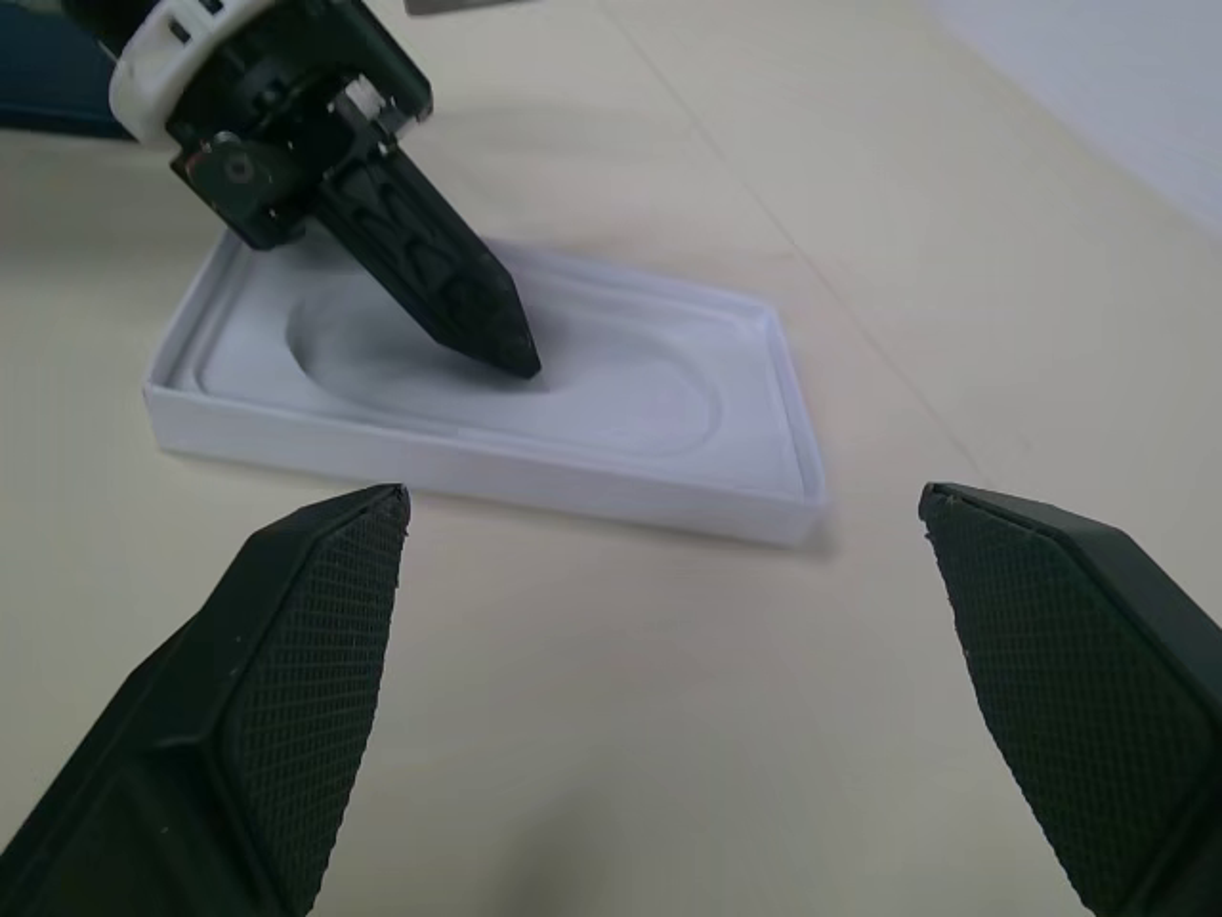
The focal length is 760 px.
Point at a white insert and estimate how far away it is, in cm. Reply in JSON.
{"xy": [659, 415], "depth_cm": 22.4}
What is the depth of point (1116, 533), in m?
0.07
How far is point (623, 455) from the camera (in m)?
0.21
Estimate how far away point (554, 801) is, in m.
0.14
